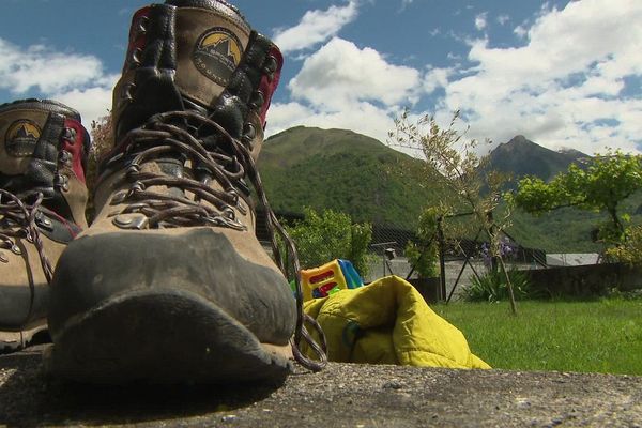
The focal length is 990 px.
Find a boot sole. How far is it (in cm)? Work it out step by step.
Pixel: (162, 344)
Opposite edges: (55, 339), (288, 350)
Size in the image = sqrt((288 - 55)^2 + (350 - 339)^2) = 233 px
True size ≈ 10.8 cm
Distance from the camera = focal length * true size / size in the image = 990 * 10.8 / 233 = 45.9 cm
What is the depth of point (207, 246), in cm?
48.8
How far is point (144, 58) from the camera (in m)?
0.596
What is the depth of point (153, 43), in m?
0.598
